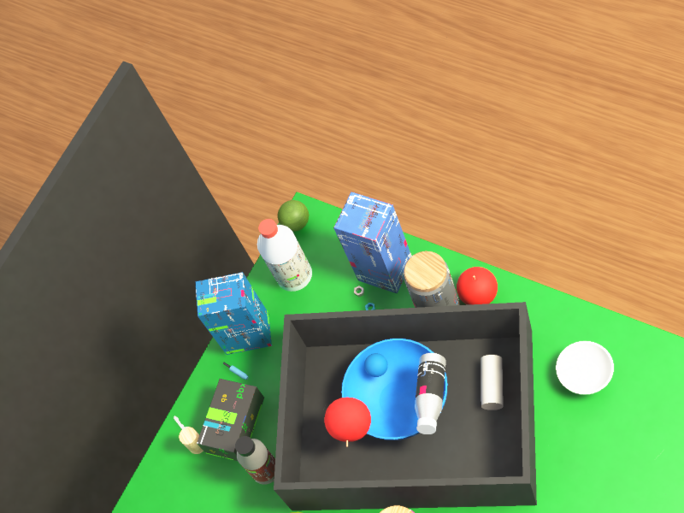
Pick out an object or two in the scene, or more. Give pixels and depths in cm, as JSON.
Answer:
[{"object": "bottle", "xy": [429, 392], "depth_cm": 214.1}]

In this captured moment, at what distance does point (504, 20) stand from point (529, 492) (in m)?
1.680

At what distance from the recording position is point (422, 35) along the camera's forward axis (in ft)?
11.434

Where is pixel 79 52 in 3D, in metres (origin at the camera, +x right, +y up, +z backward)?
(-0.719, 0.557, -3.700)

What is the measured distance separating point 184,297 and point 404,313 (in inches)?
29.96

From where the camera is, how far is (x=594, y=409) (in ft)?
7.200

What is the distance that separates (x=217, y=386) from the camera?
7.523ft

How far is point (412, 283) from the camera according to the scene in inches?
86.30

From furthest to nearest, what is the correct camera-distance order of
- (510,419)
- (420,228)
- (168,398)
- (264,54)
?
(264,54) → (420,228) → (168,398) → (510,419)

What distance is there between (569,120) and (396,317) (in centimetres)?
123.5

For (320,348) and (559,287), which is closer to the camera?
(320,348)

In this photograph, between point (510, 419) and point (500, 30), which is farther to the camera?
point (500, 30)

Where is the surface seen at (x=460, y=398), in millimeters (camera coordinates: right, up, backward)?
(197, -235, -2248)

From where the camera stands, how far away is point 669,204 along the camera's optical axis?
10.263ft

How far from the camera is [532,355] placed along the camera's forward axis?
224.5cm

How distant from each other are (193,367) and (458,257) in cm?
85.0

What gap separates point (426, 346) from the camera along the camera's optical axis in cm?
230.2

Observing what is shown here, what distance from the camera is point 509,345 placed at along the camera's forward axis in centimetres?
227.1
